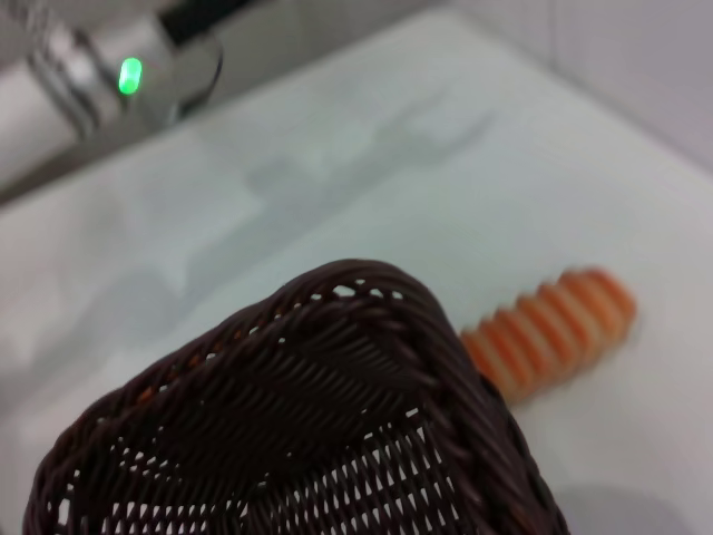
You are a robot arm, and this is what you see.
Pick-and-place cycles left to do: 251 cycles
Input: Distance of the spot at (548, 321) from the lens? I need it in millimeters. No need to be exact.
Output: About 437 mm.
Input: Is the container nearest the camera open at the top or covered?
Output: It is open at the top.
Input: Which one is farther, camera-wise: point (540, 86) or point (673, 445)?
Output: Point (540, 86).
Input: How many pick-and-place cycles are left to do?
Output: 251 cycles
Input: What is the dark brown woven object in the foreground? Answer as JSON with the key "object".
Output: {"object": "basket"}
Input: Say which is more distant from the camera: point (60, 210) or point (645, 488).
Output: Point (60, 210).
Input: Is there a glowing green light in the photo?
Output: Yes, there is.
